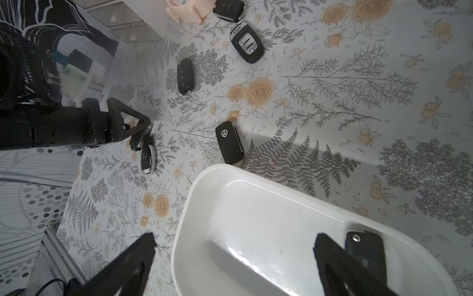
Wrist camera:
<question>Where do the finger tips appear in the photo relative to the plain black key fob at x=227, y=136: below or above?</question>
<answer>Below</answer>
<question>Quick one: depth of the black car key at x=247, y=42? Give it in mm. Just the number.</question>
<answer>276</answer>
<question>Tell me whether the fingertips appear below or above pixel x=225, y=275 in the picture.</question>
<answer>Above</answer>
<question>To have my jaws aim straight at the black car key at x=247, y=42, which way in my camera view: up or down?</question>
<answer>up</answer>
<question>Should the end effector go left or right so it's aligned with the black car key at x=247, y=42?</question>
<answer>right</answer>
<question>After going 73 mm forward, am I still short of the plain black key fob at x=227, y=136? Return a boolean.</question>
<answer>True</answer>
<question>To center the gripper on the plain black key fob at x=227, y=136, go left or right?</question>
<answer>left</answer>
